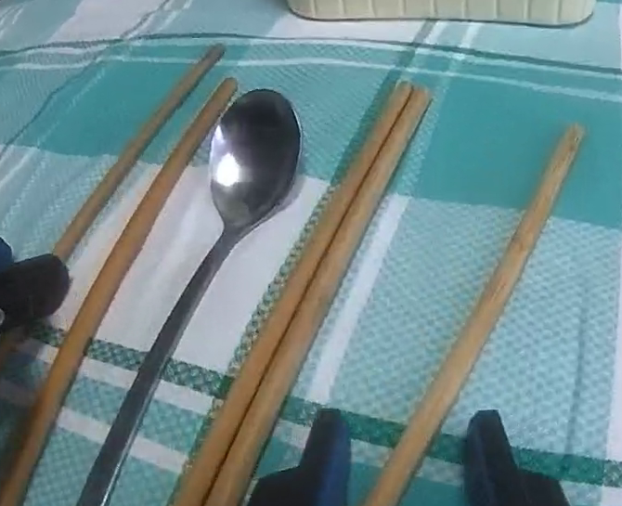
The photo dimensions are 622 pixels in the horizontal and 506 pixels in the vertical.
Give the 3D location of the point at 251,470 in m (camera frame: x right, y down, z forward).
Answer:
(-0.015, 0.048, 0.122)

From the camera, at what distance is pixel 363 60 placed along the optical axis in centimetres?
23.4

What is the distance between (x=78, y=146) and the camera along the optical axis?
232mm

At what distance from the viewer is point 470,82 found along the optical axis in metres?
0.212

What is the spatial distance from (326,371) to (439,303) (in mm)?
35

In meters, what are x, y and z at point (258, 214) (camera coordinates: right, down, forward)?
(-0.016, -0.012, 0.175)

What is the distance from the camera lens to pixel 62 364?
152 millimetres

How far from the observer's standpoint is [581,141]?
0.587 feet

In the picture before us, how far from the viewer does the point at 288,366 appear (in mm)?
137

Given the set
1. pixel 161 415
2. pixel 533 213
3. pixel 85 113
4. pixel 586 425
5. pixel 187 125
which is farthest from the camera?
pixel 85 113

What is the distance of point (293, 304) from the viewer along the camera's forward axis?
149 millimetres

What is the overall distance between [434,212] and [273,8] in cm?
17.9

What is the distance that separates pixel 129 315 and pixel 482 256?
4.05 inches

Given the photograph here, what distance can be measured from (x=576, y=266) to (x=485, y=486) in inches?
3.11

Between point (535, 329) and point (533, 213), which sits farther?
point (533, 213)

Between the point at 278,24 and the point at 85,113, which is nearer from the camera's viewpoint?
the point at 85,113

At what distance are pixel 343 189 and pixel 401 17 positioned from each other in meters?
0.129

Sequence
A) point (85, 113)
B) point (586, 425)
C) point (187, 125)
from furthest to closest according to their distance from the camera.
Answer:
point (85, 113)
point (187, 125)
point (586, 425)

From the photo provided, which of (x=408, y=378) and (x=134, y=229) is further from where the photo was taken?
(x=134, y=229)

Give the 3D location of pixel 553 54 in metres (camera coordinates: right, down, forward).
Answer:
(0.103, -0.088, 0.222)

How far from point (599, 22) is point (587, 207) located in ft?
0.454

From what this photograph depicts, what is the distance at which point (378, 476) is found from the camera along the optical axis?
0.117m

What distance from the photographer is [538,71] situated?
21.3 centimetres
